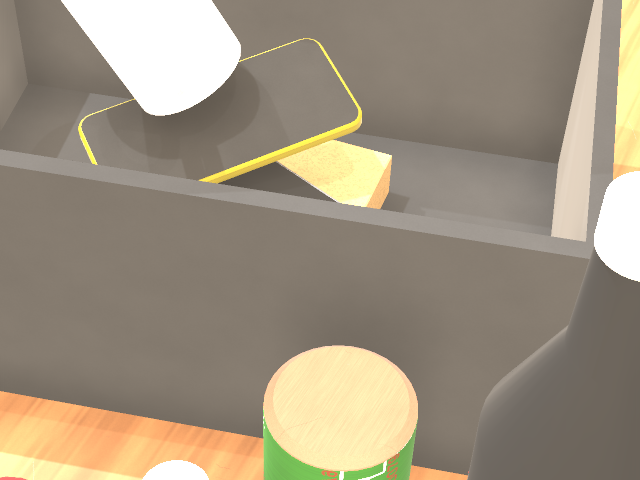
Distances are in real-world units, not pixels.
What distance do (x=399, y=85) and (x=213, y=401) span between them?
0.258m

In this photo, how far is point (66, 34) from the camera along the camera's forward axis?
2.738ft

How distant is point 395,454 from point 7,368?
246 millimetres

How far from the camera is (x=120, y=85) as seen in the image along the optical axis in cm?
85.7

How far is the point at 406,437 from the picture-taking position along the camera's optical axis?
534 mm

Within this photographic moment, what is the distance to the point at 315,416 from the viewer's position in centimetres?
53.6

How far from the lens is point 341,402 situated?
0.541 m

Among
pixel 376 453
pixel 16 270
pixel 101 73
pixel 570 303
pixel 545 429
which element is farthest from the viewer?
pixel 101 73

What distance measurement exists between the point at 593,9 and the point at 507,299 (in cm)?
24.1

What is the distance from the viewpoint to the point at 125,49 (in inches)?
27.02

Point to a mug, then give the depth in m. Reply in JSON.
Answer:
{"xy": [175, 37], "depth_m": 0.686}

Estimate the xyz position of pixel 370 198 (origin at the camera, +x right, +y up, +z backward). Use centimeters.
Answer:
(3.0, 2.5, -75.7)

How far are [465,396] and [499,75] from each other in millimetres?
250

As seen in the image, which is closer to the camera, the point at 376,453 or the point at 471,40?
the point at 376,453

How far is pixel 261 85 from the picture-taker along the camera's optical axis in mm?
749

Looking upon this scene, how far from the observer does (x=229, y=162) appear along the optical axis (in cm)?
71.8

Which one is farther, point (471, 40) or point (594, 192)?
point (471, 40)

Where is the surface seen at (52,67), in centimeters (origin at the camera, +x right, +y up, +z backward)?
(-17.9, 11.5, -85.7)
